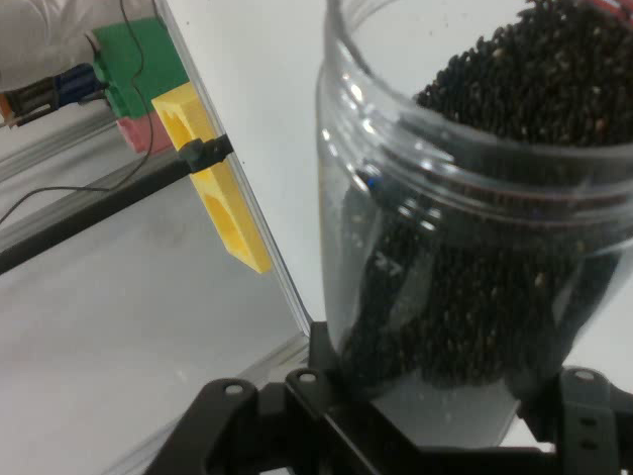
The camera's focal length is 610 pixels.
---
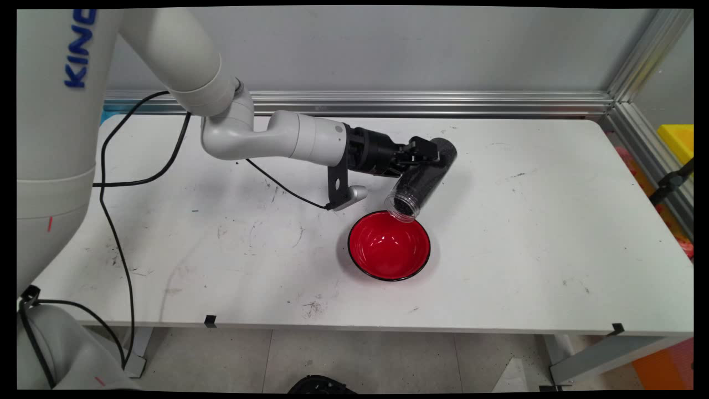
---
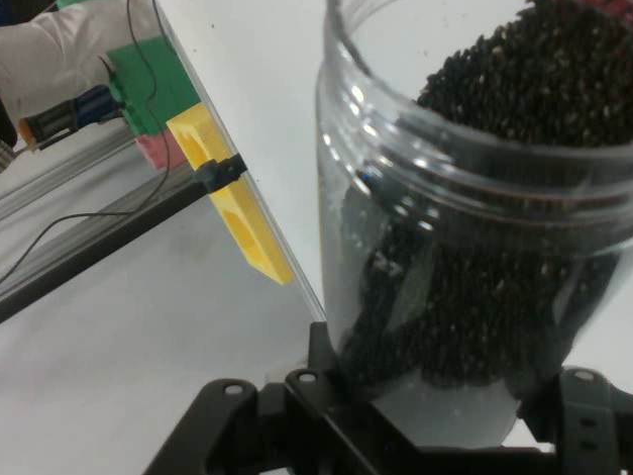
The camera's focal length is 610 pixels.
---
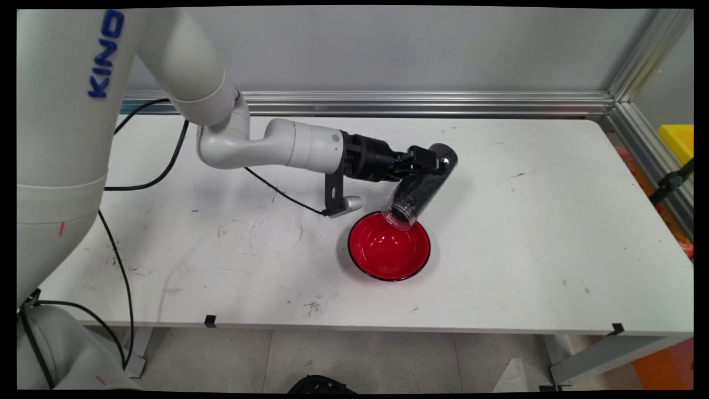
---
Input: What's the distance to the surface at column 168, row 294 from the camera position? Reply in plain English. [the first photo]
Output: I'd say 1.39 m.
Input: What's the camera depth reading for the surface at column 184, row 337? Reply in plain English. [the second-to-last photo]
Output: 1.34 m.
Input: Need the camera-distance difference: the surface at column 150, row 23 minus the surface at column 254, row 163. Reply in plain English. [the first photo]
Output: Estimated 1.38 m.
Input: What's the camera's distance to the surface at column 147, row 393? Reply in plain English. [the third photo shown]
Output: Close to 1.24 m.
